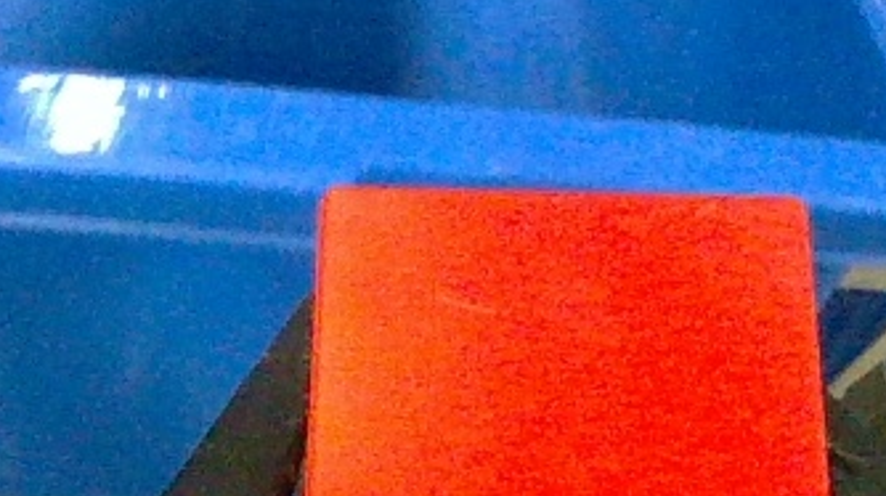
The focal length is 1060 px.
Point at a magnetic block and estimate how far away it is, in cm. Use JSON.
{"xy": [558, 446], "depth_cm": 7.0}
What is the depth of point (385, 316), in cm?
7.2
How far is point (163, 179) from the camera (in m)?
0.160
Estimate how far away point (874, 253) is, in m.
0.181
